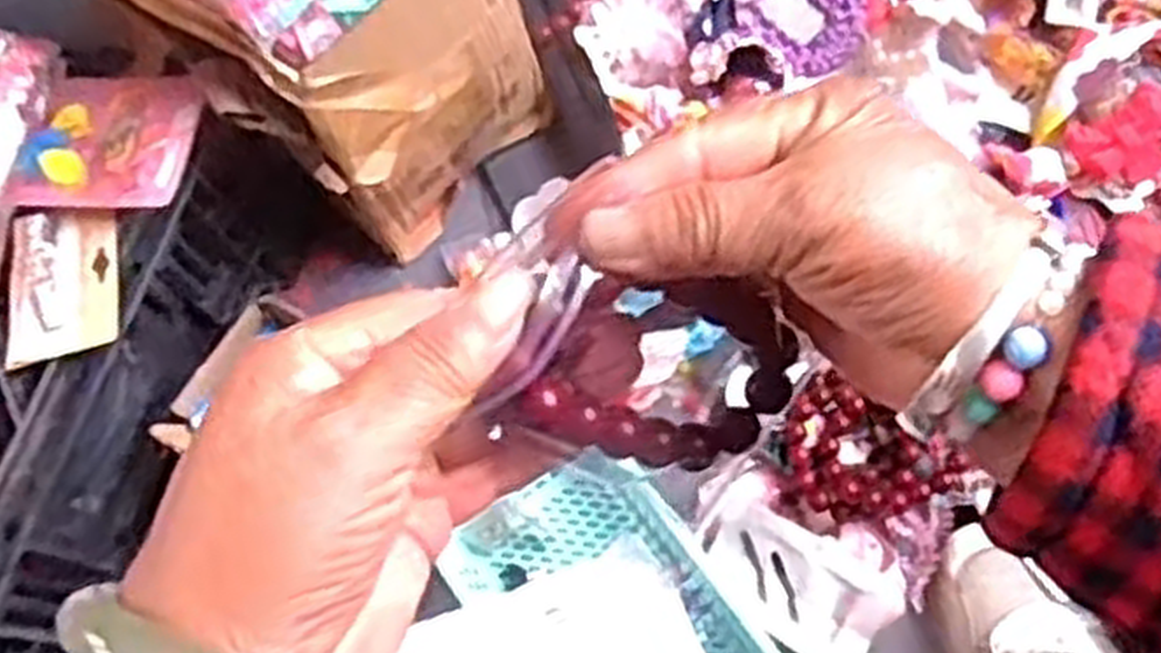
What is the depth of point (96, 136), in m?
0.637
